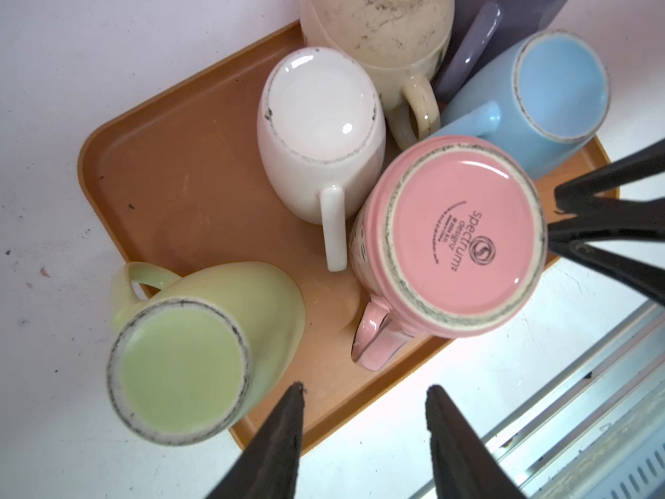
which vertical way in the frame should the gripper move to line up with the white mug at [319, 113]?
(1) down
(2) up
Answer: 2
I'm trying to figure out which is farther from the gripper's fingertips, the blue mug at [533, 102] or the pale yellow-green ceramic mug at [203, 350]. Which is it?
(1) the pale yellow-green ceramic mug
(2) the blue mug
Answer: 2
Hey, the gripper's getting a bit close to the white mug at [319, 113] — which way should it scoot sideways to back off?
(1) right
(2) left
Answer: 1
